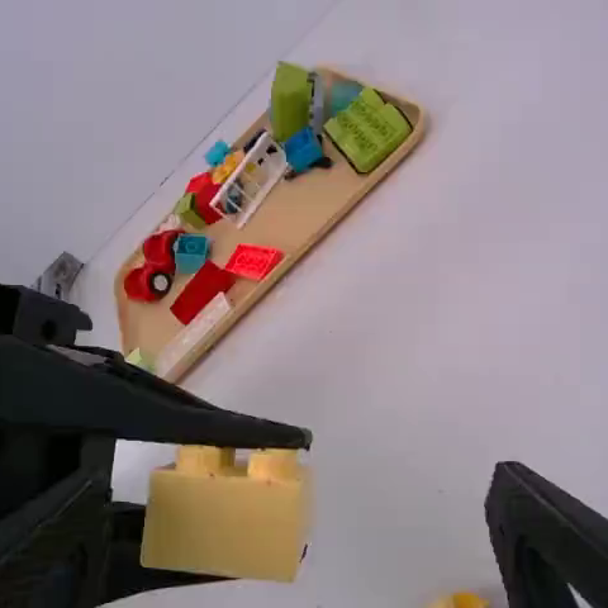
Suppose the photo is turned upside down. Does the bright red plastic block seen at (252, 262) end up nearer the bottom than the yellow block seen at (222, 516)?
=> yes
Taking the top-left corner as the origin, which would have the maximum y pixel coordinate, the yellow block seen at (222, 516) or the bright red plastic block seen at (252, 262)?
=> the yellow block
